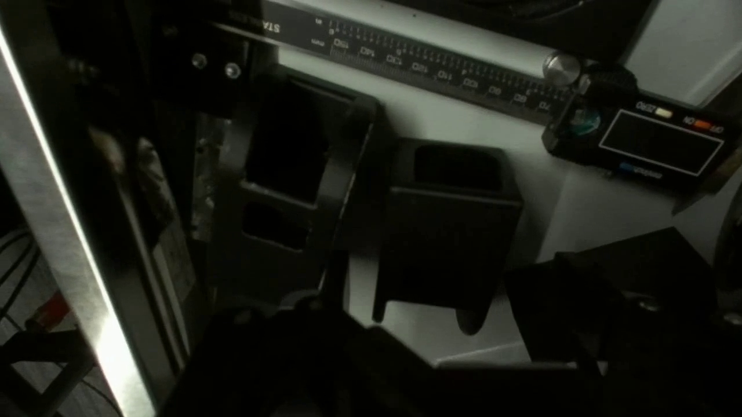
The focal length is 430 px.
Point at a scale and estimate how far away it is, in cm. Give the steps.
Location: (284, 24)
Edges: (377, 74), (390, 32)
Apparent size = √((390 - 377)² + (74 - 32)²) = 44 px
Real size ≈ 1.5 cm
Distance from the camera = focal length · real size / apparent size = 430 · 1.5 / 44 = 14.7 cm
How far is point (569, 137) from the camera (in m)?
0.16
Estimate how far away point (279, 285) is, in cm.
16.5
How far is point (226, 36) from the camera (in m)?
0.15
